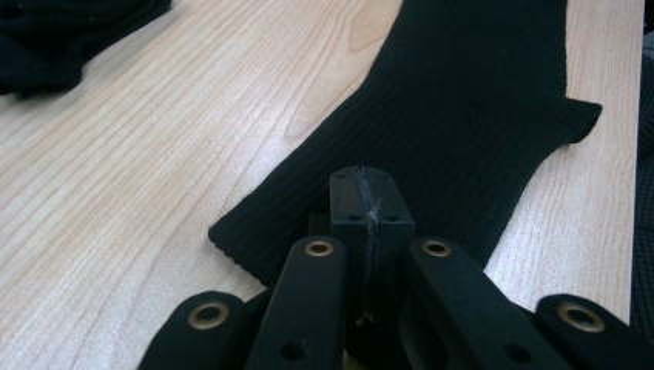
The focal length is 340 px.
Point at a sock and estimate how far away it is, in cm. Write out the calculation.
Location: (457, 116)
Edges: (355, 93), (506, 222)
Size in pixels = √((506 - 355)² + (222 - 93)²) = 199 px
Actual size ≈ 7.6 cm
Depth = focal length × actual size / size in pixels = 340 × 7.6 / 199 = 13.0 cm
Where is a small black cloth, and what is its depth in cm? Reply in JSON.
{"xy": [56, 33], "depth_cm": 12.7}
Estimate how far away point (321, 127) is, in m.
0.132
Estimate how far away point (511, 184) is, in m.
0.120
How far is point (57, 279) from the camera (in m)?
0.099
